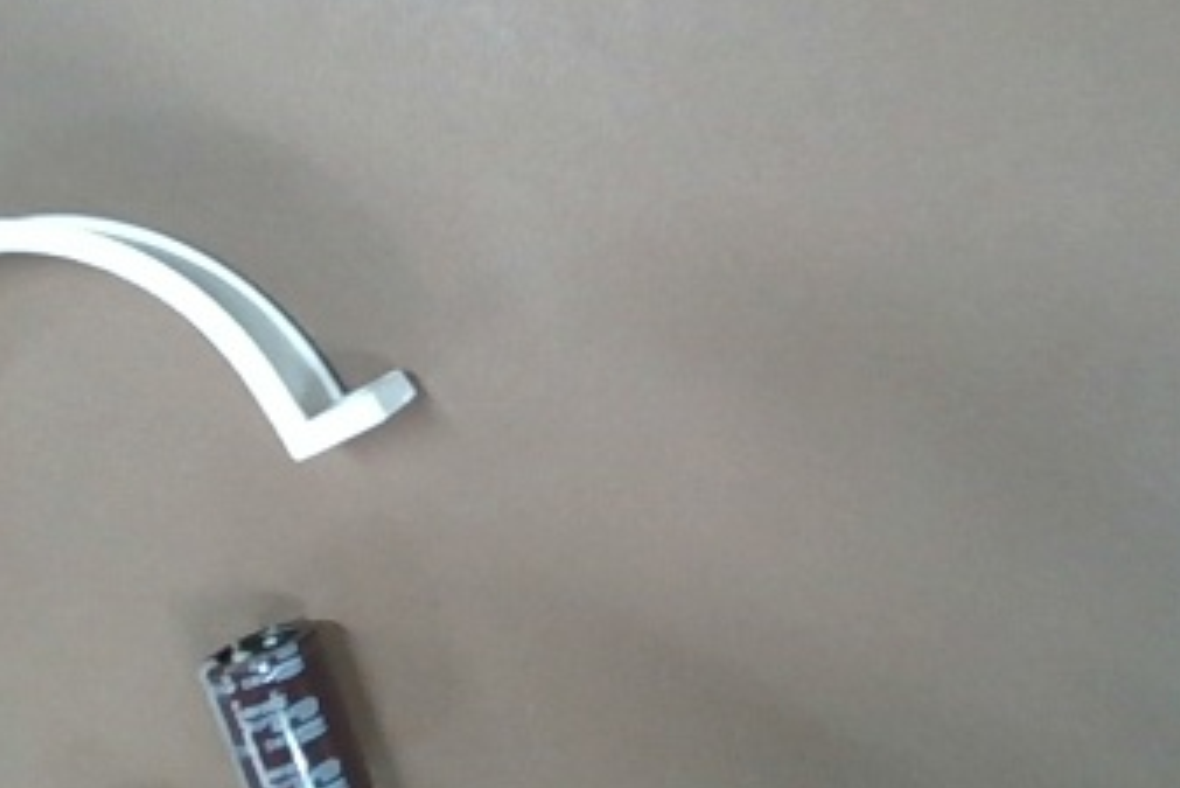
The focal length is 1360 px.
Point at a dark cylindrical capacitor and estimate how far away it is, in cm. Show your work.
Pixel: (274, 698)
Endpoints: (232, 752), (344, 711)
Apparent size = sqrt((344 - 232)**2 + (752 - 711)**2) = 119 px
Physical size ~ 2.8 cm
Distance from the camera = focal length * physical size / apparent size = 1360 * 2.8 / 119 = 32.0 cm
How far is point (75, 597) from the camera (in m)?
0.36
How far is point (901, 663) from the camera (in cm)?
32.3
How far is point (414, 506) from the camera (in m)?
0.34
